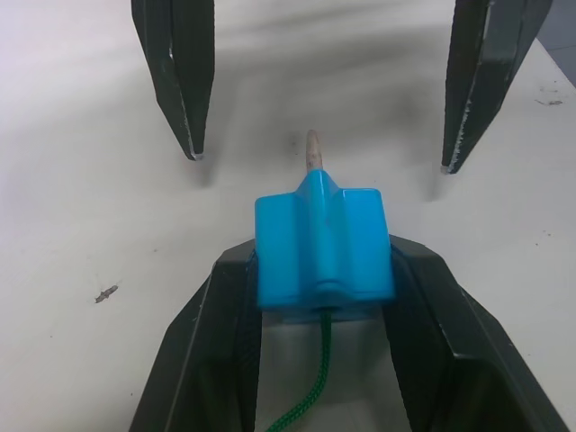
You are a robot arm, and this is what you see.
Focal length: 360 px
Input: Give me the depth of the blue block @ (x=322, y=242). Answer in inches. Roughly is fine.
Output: About 3 in from the camera.
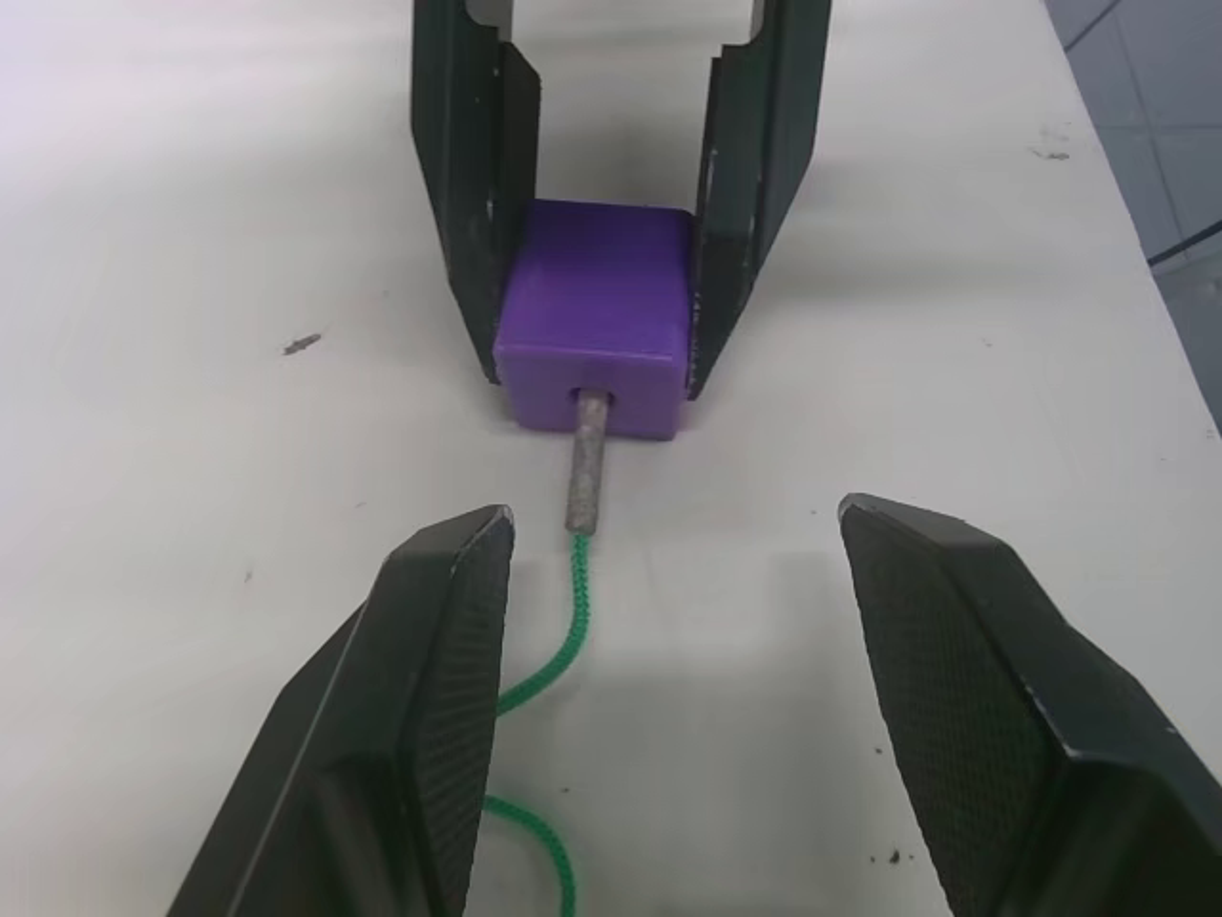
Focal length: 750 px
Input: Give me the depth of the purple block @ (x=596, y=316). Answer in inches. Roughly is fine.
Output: About 4 in from the camera.
